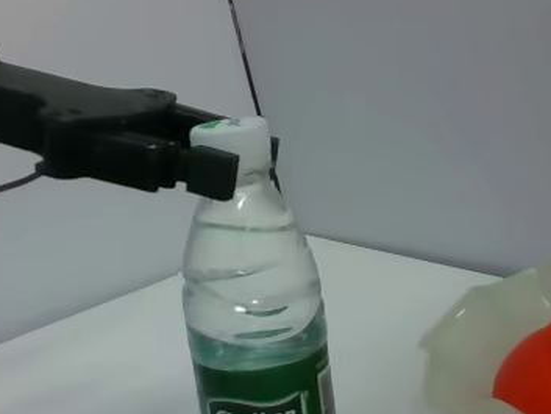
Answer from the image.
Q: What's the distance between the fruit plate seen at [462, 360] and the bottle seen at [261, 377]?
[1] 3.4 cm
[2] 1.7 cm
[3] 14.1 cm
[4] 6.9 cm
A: 3
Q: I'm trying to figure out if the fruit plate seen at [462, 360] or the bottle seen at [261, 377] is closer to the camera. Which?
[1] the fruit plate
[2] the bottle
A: 2
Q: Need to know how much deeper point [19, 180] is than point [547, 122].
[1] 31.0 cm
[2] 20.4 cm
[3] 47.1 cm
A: 2
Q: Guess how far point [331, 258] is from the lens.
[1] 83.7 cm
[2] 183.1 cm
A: 1
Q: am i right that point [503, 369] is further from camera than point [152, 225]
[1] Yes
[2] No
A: 2
